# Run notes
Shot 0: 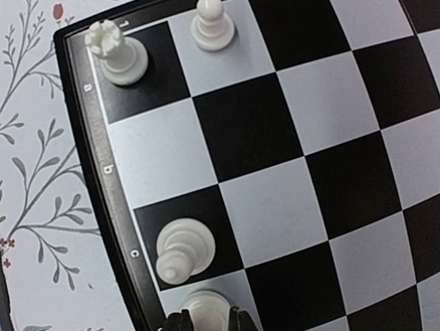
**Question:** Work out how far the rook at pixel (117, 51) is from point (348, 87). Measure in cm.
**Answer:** 8.2 cm

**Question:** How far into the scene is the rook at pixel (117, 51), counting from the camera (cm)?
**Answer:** 10.2 cm

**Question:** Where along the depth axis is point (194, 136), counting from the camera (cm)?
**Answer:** 11.8 cm

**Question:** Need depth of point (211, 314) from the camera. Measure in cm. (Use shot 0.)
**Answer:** 10.5 cm

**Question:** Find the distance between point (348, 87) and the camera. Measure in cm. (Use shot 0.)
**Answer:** 11.8 cm

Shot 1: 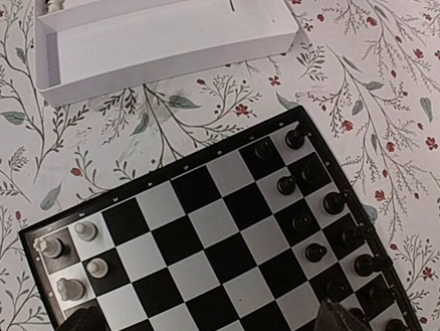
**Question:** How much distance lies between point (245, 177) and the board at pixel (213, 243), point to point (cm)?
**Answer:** 6.2 cm

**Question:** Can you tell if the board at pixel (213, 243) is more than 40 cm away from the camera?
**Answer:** No

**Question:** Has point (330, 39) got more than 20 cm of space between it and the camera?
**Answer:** Yes

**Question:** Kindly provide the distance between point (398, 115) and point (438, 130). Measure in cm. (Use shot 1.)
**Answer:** 5.9 cm

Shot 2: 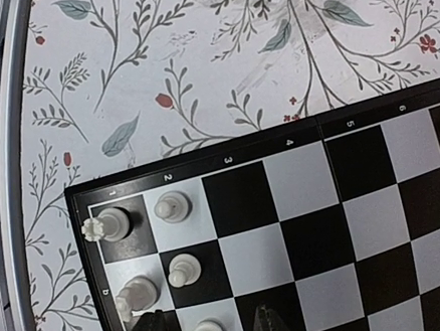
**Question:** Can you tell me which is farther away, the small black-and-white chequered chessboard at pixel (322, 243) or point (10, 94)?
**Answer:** Point (10, 94)

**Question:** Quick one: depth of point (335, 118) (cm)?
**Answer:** 16.5 cm

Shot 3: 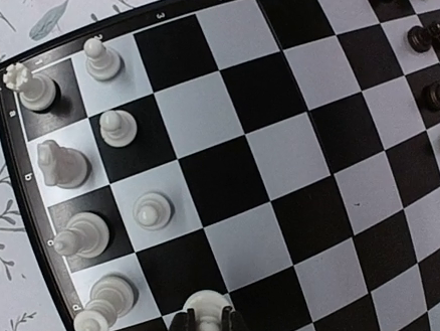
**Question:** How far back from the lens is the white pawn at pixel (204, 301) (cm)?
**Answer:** 10.0 cm

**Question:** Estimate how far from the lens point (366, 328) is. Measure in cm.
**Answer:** 15.1 cm

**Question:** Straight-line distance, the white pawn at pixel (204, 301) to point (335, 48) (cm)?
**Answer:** 13.2 cm

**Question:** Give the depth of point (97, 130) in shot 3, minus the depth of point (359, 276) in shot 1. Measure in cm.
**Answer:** -12.6 cm

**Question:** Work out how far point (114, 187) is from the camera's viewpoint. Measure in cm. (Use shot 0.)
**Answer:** 11.8 cm

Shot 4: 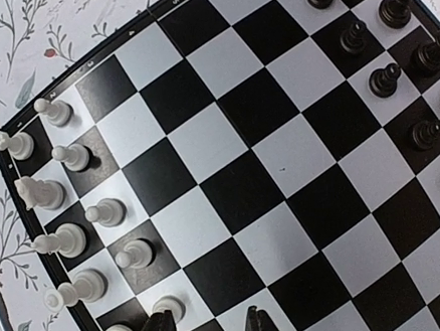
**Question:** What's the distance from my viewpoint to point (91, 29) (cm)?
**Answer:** 21.5 cm

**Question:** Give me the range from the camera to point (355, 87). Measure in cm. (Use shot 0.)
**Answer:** 11.8 cm

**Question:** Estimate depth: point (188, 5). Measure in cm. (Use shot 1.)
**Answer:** 36.3 cm

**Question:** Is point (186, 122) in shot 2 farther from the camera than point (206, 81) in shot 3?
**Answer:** Yes

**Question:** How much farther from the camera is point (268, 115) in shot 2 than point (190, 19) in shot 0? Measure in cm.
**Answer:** 6.6 cm

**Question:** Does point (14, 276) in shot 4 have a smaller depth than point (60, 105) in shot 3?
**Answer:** No

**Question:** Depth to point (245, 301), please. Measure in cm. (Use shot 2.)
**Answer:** 16.5 cm

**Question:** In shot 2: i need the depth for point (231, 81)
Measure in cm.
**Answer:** 18.8 cm

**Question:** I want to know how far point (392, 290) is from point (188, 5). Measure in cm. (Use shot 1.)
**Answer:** 36.2 cm

